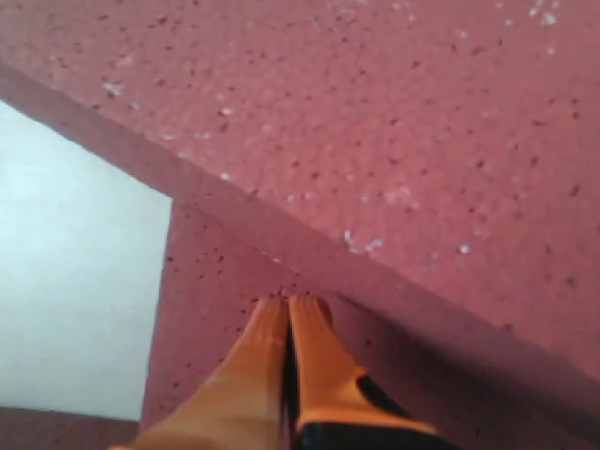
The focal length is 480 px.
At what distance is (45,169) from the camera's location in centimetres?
21.5

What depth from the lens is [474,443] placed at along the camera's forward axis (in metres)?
0.156

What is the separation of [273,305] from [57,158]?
155 millimetres

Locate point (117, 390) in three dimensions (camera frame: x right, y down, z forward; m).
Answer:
(-0.077, 0.070, 0.209)

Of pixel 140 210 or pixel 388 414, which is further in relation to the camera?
pixel 140 210

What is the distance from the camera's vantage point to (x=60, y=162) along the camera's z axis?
0.705 feet

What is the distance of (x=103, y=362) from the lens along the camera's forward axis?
0.209m

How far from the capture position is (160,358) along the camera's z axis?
161 millimetres

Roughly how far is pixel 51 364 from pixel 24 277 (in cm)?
3.9

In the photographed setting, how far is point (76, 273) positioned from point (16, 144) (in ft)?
0.211

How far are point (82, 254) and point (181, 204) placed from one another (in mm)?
77

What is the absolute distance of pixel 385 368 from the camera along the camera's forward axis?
159 mm

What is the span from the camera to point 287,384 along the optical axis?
10.1cm

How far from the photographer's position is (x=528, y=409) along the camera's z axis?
15.5 centimetres

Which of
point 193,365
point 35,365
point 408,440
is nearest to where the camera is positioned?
point 408,440

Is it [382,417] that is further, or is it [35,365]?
[35,365]

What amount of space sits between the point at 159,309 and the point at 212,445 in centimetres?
10.6

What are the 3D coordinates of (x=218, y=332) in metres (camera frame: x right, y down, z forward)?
(-0.027, 0.035, 0.161)

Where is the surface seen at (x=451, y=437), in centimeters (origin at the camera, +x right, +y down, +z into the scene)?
(4.7, 6.6, 15.6)

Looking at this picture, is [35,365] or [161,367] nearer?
[161,367]

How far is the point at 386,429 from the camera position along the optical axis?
67 millimetres

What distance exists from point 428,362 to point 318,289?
42 mm

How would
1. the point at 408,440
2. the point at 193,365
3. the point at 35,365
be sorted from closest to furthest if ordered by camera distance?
the point at 408,440
the point at 193,365
the point at 35,365
